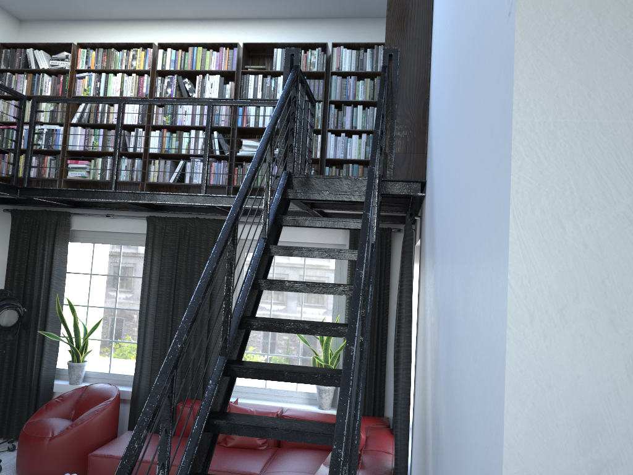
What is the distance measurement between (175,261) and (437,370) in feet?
13.5

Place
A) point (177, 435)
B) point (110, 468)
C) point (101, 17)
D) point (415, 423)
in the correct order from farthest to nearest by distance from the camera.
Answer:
point (101, 17), point (177, 435), point (110, 468), point (415, 423)

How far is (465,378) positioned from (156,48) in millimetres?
5375

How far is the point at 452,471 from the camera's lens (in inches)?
50.6

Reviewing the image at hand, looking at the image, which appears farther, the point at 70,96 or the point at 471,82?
the point at 70,96

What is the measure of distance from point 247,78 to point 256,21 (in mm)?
760

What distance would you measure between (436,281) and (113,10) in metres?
5.13

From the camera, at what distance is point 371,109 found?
5232 millimetres

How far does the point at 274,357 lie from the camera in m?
5.54

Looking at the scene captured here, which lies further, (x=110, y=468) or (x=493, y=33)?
(x=110, y=468)

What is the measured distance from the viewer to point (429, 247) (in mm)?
2614

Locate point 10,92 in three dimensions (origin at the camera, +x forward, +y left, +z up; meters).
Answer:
(4.79, 2.67, 1.08)

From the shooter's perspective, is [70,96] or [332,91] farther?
[70,96]

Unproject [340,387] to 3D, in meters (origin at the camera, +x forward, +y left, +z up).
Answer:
(1.61, -0.07, -0.51)

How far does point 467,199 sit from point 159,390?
107 cm

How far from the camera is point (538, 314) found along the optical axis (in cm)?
73

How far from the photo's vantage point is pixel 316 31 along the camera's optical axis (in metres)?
5.68

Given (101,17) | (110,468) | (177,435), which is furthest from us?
(101,17)

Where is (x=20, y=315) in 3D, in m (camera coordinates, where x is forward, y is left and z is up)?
(5.07, 2.74, -0.93)

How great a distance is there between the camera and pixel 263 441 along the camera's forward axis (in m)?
4.77

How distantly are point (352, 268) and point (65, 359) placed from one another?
10.7ft

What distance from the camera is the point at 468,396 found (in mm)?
1067

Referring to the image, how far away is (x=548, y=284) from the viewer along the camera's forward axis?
2.42 feet
